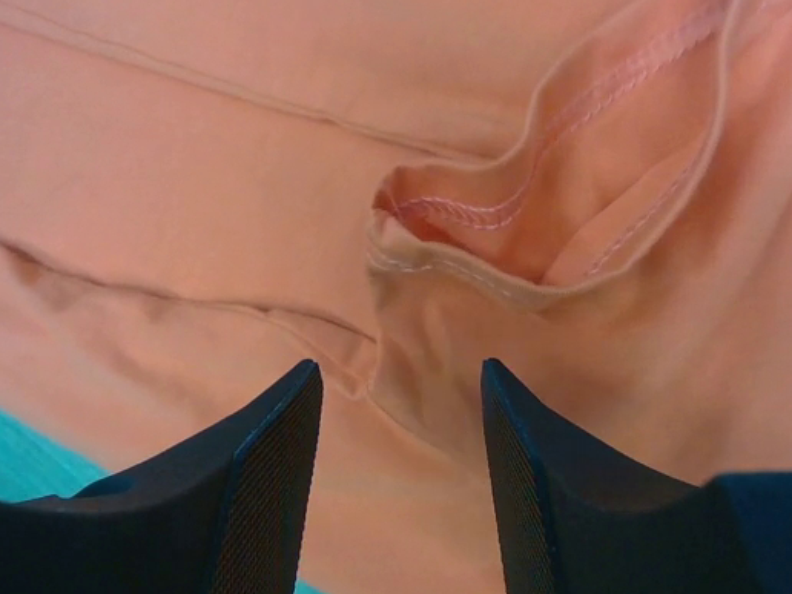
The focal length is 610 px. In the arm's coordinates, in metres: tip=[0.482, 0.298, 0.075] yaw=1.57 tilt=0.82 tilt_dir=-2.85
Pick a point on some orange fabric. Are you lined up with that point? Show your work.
Orange fabric: at (177, 111)
Where the gripper would land if lowered vertically: (439, 348)
Error right in the picture ≈ -0.101 m
Error up in the picture ≈ 0.079 m
Picture right, in the arm's axes = (cos(yaw), sin(yaw)) = (cos(1.57), sin(1.57)) = (0.001, 1.000)
Picture up, in the arm's axes = (-sin(yaw), cos(yaw)) = (-1.000, 0.001)
Move = error right × picture right + error up × picture up = -0.101 × (0.001, 1.000) + 0.079 × (-1.000, 0.001) = (-0.079, -0.101) m
Goal = tip + move = (0.482, 0.298) + (-0.079, -0.101) = (0.403, 0.197) m
Distance to move = √((-0.079)² + (-0.101)²) = 0.128 m
Lined up (within 0.02 m)? 0.128 ≥ 0.02, so no
